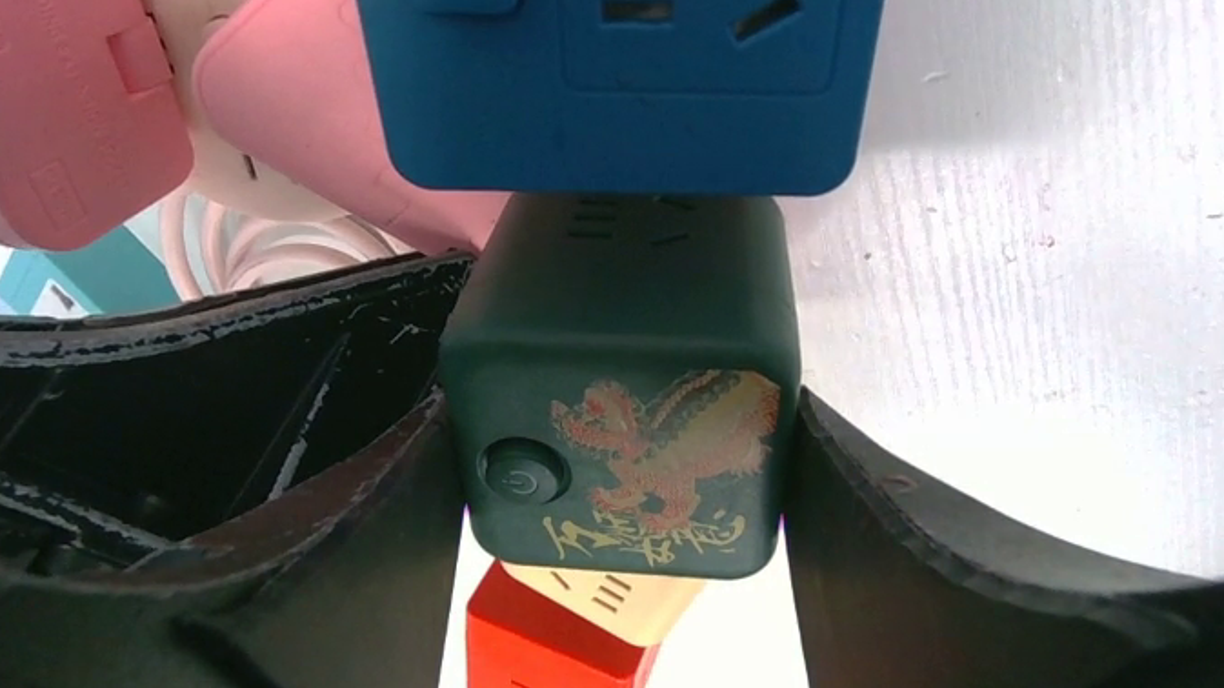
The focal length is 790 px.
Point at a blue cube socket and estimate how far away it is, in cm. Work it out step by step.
Position in the image: (622, 15)
Opposite edges: (364, 30), (877, 30)
Size in the image = 877 − 364 = 513 px
Physical size ≈ 7.1 cm
Distance = focal length × physical size ÷ size in the image = 790 × 7.1 ÷ 513 = 10.9 cm
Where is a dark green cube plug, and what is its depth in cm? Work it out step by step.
Position in the image: (617, 352)
Opposite edges: (442, 383), (798, 389)
Size in the image = √((798 − 442)² + (389 − 383)²) = 356 px
Physical size ≈ 5.6 cm
Distance = focal length × physical size ÷ size in the image = 790 × 5.6 ÷ 356 = 12.4 cm
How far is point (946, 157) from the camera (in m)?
0.181
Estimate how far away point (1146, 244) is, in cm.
17.5
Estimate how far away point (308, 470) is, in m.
0.154
